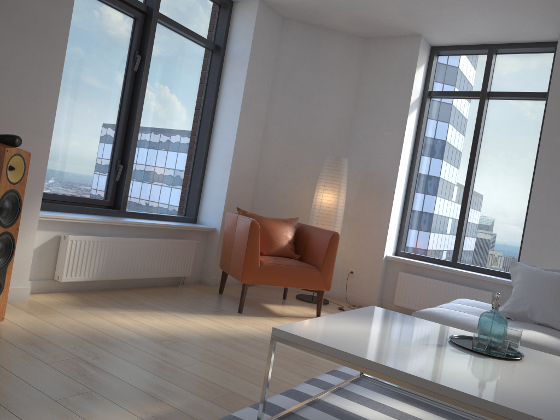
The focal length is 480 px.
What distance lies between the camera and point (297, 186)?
5470mm

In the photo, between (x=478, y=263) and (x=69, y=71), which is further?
(x=478, y=263)

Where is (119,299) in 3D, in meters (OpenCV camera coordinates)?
(-1.26, 0.71, 3.82)

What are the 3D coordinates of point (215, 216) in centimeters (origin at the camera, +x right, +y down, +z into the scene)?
(-68, 7, 506)

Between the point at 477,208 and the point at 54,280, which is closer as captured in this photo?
the point at 54,280

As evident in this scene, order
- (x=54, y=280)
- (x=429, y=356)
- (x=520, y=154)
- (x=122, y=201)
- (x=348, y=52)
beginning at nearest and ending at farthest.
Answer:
1. (x=429, y=356)
2. (x=54, y=280)
3. (x=122, y=201)
4. (x=520, y=154)
5. (x=348, y=52)

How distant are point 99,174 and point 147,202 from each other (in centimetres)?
62

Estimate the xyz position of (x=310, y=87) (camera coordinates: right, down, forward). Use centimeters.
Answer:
(35, -137, 545)

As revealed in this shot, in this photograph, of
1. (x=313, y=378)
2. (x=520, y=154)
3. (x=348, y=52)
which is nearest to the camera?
(x=313, y=378)

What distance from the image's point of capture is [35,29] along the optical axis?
10.4 feet

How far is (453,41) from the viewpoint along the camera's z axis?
5.24 m

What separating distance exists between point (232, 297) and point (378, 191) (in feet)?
6.45

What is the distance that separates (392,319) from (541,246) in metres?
2.56

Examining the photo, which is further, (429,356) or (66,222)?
(66,222)

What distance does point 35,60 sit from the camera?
3.20 m

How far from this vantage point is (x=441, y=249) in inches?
211

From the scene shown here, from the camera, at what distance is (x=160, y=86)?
15.3 ft

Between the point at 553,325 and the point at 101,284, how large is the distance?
3420 millimetres

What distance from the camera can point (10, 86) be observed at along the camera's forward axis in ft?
10.1

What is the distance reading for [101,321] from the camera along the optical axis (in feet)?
10.5

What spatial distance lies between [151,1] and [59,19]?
49.5 inches

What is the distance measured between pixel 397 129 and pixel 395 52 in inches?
34.4

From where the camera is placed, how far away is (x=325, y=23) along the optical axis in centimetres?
533
